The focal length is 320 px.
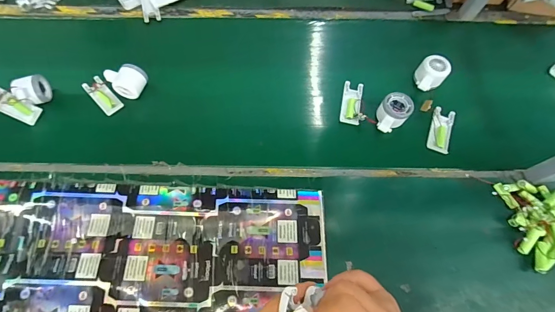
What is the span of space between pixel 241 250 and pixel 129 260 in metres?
0.193

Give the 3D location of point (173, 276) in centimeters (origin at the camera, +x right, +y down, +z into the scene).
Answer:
(-17.7, 20.3, 54.0)

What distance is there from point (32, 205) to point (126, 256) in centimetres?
20.5

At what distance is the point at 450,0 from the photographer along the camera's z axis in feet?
2.827

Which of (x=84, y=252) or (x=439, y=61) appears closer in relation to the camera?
(x=84, y=252)

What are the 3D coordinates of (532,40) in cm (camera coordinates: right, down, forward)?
(64.4, -29.5, 85.8)

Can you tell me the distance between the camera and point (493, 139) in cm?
75.4

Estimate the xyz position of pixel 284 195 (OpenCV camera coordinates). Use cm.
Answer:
(1.0, 7.4, 61.2)

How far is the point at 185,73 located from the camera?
840mm

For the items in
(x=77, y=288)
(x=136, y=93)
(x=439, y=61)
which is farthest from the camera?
(x=439, y=61)

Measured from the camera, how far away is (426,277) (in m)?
0.579

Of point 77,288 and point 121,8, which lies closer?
point 77,288

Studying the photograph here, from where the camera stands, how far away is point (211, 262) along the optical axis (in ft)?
1.826

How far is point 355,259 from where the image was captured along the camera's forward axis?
58.4 centimetres

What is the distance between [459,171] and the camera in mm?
676

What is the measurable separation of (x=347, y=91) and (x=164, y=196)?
0.458 metres

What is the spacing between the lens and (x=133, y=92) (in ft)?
2.158

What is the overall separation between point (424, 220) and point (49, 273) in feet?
2.171

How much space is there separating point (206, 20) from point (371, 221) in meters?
0.622

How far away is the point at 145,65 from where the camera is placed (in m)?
0.820

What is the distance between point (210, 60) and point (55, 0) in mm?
434

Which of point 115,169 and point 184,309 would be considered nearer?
point 184,309

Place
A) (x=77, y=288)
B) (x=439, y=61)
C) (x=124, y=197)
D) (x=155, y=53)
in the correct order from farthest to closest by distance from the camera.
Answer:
(x=155, y=53)
(x=439, y=61)
(x=124, y=197)
(x=77, y=288)
